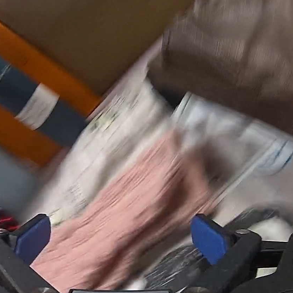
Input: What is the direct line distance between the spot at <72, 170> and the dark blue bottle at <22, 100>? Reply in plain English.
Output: Just about 12.9 centimetres.
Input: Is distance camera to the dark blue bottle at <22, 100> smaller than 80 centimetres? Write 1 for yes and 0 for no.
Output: 1
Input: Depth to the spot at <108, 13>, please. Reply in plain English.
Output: Depth: 40.2 centimetres.
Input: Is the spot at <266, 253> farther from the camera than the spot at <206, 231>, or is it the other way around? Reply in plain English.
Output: Looks like the spot at <206, 231>.
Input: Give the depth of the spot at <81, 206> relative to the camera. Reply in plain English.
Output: 27.6 centimetres from the camera.
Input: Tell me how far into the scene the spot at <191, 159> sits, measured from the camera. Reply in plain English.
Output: Close to 20.2 centimetres.
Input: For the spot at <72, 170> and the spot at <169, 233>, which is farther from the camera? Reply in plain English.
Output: That's the spot at <72, 170>.
